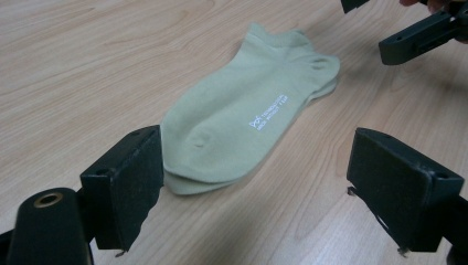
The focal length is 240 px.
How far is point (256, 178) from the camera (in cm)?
16.7
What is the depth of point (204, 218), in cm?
14.7
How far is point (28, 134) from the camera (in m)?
0.16
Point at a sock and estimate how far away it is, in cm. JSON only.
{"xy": [227, 119], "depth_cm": 19.1}
